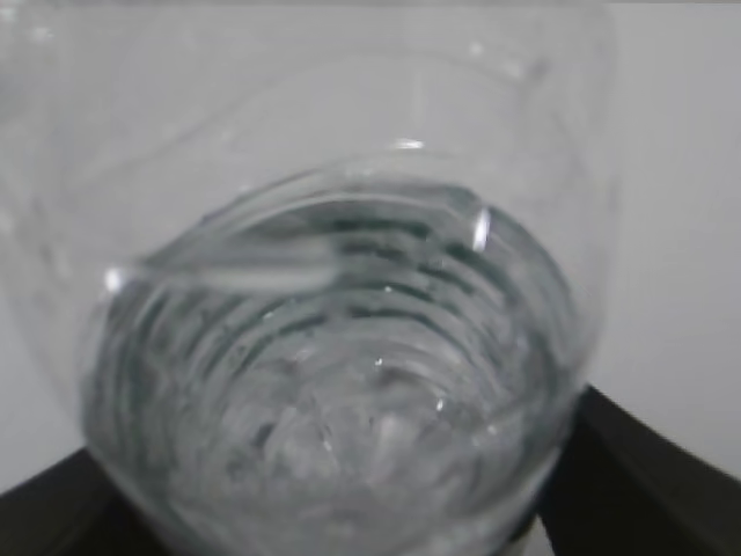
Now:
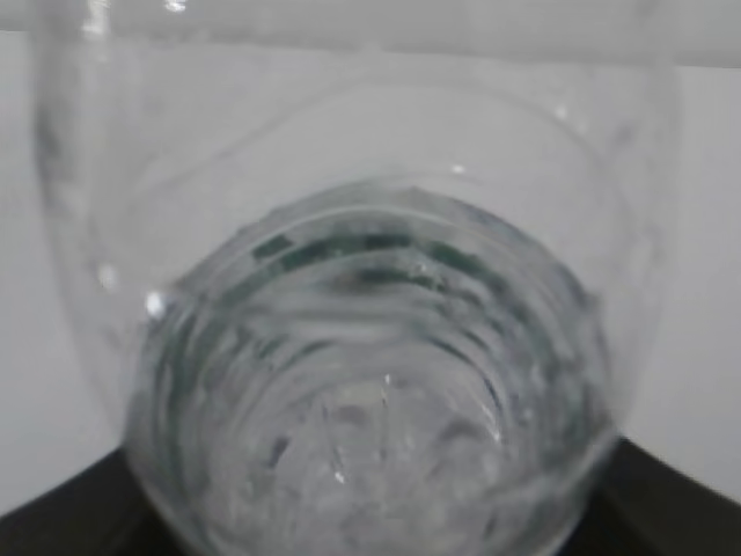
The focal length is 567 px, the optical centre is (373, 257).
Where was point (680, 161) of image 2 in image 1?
[622, 91]
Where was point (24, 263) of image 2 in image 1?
out of view
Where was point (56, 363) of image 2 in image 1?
out of view
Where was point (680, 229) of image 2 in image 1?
[624, 157]
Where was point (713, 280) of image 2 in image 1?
[659, 205]
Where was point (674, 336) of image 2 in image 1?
[620, 262]
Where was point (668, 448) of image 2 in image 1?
[618, 374]
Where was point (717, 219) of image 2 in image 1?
[661, 145]
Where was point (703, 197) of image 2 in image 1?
[646, 124]
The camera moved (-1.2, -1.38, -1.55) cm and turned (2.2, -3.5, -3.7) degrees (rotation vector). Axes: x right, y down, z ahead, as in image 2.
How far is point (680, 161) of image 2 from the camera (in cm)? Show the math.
Match in image 1: (622, 91)
Lens distortion: small
Corrected for the turn = (622, 91) rotated by (-2.2, 3.5, 3.7) degrees = (672, 128)
Shift in y = 128 − 161 = -33 px
Pixels from centre = 128 − 257 = -129 px
Depth = (focal length × move down − pixels from centre × move ahead) / shift = (567 × (-1.38) − (-129) × (-1.55)) / (-33) = (-782.46 − 199.95) / (-33) = -982.41 / (-33) = 29.8 cm
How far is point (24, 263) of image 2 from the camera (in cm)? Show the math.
Match in image 1: out of view, so can't triangulate
Depth ≈ 27.0 cm
